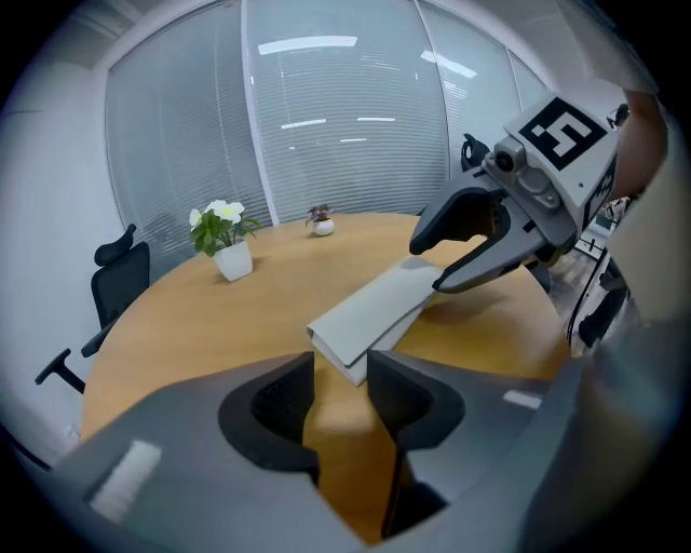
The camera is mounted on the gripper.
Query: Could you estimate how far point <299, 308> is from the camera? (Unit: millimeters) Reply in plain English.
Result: Point <299, 308> lies at roughly 201 mm from the camera.
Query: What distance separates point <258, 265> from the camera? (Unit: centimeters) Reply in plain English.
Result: Point <258, 265> sits 34.5 cm from the camera.
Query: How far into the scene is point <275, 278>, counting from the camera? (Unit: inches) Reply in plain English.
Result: Point <275, 278> lies at roughly 11.1 in from the camera.
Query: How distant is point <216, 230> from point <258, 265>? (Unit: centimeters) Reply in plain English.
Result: The direct distance between point <258, 265> and point <216, 230> works out to 12.9 cm.
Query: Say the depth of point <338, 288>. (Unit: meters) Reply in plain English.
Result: The distance from the camera to point <338, 288> is 0.227 m.
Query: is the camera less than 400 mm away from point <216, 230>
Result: Yes.
